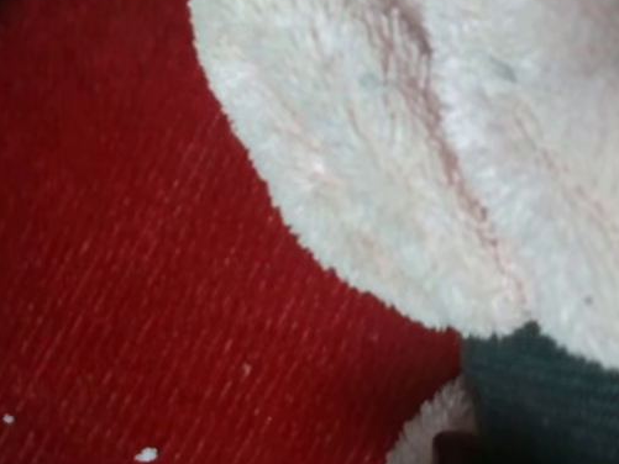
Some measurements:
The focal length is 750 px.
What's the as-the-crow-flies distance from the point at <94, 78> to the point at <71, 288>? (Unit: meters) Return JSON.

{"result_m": 0.04}

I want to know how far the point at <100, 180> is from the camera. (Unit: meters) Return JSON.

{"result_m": 0.14}

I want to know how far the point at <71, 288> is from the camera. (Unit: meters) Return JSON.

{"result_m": 0.14}

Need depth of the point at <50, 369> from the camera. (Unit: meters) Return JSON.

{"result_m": 0.14}

